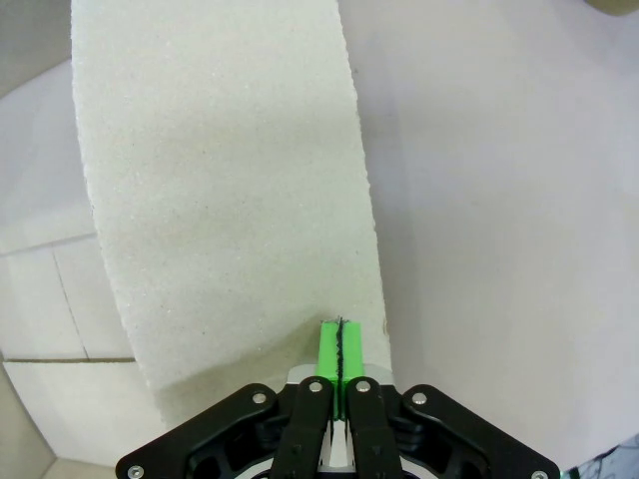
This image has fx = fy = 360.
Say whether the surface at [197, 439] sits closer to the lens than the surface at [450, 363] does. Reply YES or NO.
YES
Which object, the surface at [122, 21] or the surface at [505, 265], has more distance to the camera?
the surface at [505, 265]
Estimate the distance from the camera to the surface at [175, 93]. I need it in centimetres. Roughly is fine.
11 cm
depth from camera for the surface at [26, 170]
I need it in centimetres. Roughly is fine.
20 cm
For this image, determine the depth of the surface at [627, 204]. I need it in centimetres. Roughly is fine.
20 cm
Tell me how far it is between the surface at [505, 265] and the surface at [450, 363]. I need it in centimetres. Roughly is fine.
7 cm
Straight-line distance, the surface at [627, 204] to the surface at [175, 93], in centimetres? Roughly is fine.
29 cm
